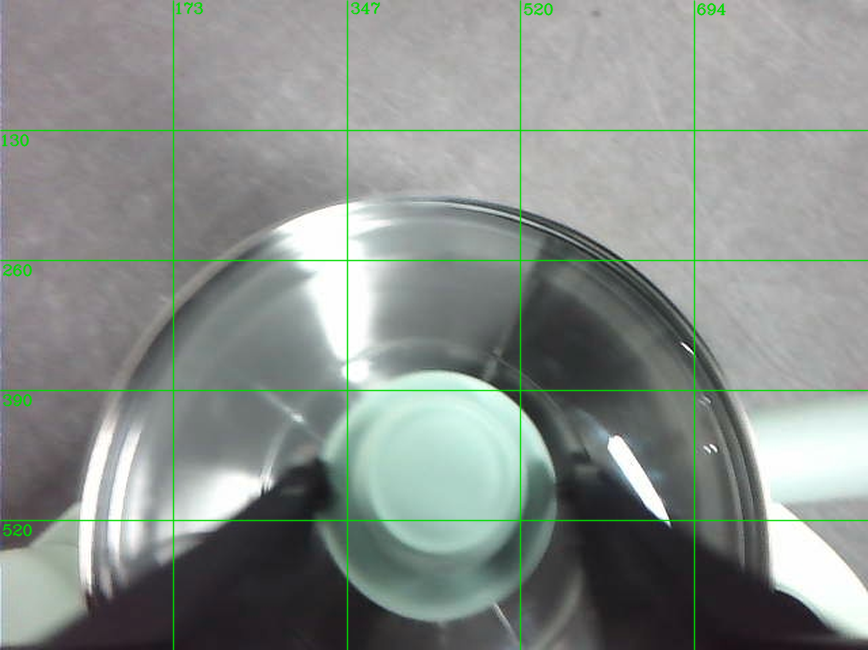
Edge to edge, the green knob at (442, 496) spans five centimetres.
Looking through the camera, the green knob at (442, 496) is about eleven centimetres away.
